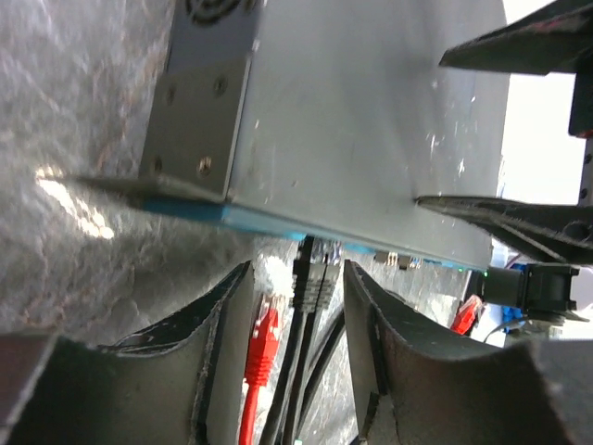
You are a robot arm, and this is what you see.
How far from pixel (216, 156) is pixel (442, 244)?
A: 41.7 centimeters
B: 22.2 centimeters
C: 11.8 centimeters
B
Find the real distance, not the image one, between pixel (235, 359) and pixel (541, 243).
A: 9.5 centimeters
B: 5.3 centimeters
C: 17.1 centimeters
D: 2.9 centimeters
C
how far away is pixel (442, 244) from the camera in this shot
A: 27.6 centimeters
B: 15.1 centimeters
A
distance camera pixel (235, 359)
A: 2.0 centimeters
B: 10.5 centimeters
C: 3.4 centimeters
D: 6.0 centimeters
B
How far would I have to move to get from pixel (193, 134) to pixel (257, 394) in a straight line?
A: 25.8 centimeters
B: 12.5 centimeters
B
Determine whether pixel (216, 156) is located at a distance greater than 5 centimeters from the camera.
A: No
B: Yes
B
